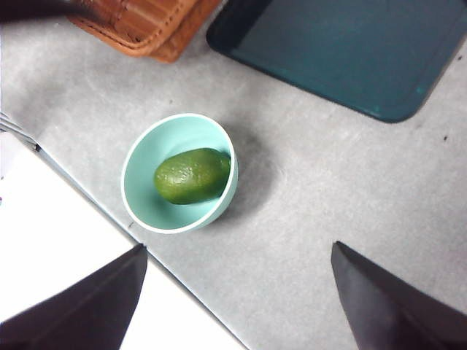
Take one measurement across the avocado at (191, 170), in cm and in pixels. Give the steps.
Actual size ≈ 5.1 cm
Endpoints: (188, 151), (197, 202)
Size in the image = √((197 − 188)² + (202 − 151)²) = 52 px
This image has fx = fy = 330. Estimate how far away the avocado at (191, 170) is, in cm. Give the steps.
Depth = focal length × actual size / size in the image = 330 × 5.1 / 52 = 32.4 cm
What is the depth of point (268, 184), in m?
0.335
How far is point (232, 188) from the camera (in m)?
0.302
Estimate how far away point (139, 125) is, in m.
0.419
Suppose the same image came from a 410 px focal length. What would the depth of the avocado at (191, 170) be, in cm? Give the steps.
Depth = focal length × actual size / size in the image = 410 × 5.1 / 52 = 40.2 cm
